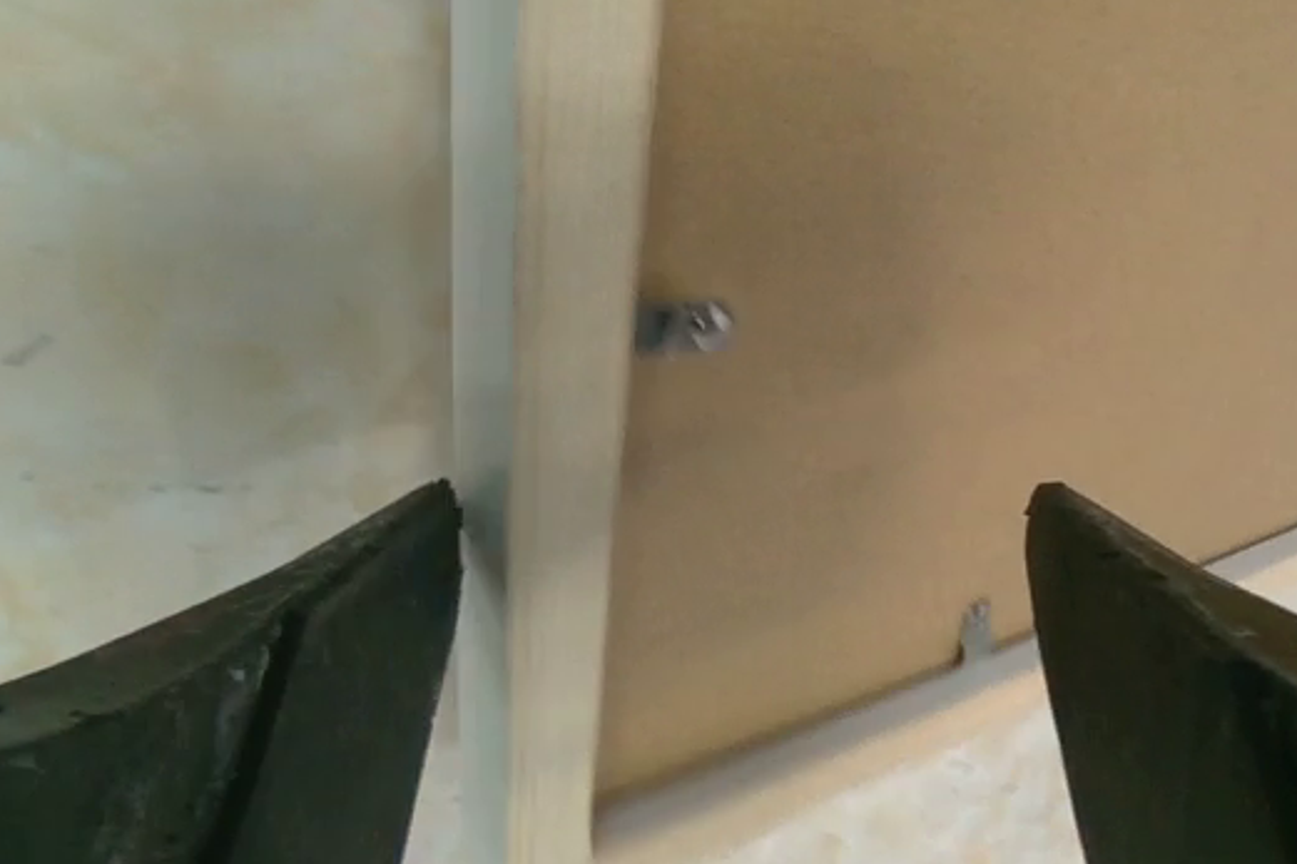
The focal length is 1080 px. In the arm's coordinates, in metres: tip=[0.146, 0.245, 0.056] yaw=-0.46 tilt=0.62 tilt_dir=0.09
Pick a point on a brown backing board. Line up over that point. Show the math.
Brown backing board: pixel (1231, 75)
Spot straight below the gripper: (670, 425)
Gap right in the image ≈ 0.114 m
Gap up in the image ≈ 0.038 m
Image right, in the arm's axes = (cos(yaw), sin(yaw)) = (cos(-0.46), sin(-0.46)) = (0.896, -0.444)
Image up, in the arm's axes = (-sin(yaw), cos(yaw)) = (0.444, 0.896)
Move = gap right × image right + gap up × image up = 0.114 × (0.896, -0.444) + 0.038 × (0.444, 0.896) = (0.119, -0.017) m
New position = tip + move = (0.146, 0.245) + (0.119, -0.017) = (0.265, 0.228) m
Distance to move = √(0.119² + (-0.017)²) = 0.120 m
Lined up already (within 0.02 m)? 0.120 ≥ 0.02, so no
